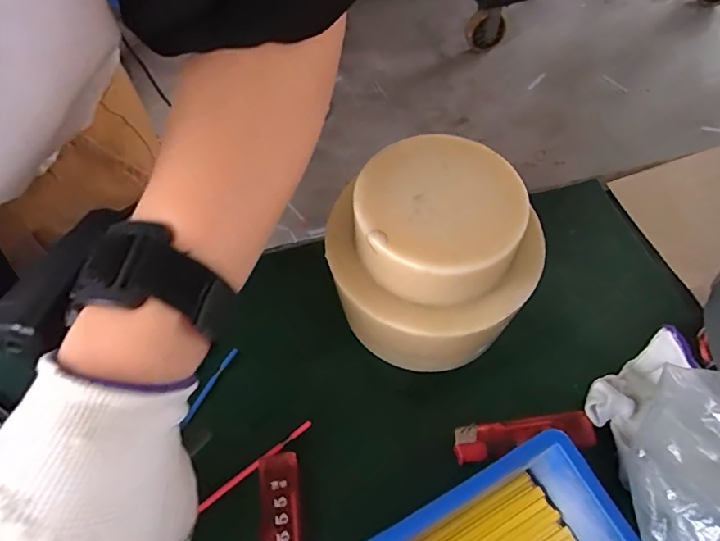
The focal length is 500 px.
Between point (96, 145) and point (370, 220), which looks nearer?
point (370, 220)

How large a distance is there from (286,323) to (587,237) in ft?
0.803

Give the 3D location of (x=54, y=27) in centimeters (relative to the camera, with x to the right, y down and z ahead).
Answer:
(-10.7, -8.5, 18.4)

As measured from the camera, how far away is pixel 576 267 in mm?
374

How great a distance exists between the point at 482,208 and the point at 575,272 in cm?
17.8

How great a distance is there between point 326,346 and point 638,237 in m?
0.260

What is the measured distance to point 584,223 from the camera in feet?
1.307

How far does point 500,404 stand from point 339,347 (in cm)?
11.7

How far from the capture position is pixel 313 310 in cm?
35.0

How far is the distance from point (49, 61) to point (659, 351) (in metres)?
0.350

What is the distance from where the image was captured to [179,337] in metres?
0.193

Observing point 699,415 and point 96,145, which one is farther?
point 96,145

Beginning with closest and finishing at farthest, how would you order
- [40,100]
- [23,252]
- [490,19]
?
1. [40,100]
2. [23,252]
3. [490,19]

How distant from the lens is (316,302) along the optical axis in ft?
1.148

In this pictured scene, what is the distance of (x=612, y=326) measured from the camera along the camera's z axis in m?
0.343

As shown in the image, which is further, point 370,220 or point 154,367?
point 370,220

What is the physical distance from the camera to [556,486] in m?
0.264

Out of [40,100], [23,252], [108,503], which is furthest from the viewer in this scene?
[23,252]

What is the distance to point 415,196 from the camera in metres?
0.237

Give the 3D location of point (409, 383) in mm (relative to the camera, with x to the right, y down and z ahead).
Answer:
(36, 79, 351)

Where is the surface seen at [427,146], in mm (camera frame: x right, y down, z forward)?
(35, -63, 253)

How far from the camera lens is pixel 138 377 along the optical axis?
18.4 cm
